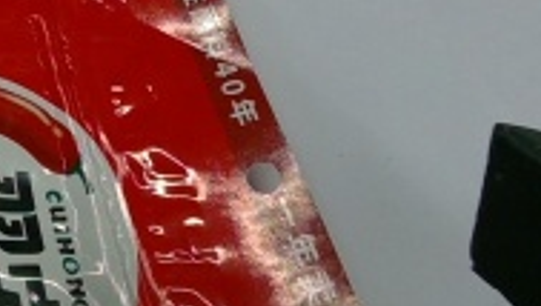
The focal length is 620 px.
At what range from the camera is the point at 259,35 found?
18.7cm

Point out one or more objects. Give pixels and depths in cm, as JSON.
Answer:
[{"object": "red pouch", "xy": [27, 241], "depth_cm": 12.8}]

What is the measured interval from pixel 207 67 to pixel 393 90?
2.53 inches

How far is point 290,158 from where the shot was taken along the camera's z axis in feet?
0.51

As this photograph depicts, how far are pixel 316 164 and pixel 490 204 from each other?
76 millimetres

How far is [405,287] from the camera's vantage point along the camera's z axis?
6.51 inches

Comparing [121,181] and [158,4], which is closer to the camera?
[121,181]

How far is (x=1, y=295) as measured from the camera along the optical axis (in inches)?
4.74

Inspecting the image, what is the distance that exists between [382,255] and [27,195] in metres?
0.09

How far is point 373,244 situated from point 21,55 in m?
0.10

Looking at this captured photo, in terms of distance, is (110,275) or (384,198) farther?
(384,198)

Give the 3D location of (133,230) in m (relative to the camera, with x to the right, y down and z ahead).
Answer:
(-0.031, 0.017, 0.137)

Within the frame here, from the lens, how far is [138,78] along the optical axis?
0.16 meters

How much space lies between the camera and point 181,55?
0.530 ft

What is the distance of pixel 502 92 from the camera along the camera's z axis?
0.712ft

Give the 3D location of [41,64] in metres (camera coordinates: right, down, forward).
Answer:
(-0.058, -0.022, 0.149)

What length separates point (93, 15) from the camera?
0.528ft

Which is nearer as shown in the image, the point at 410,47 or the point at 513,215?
the point at 513,215
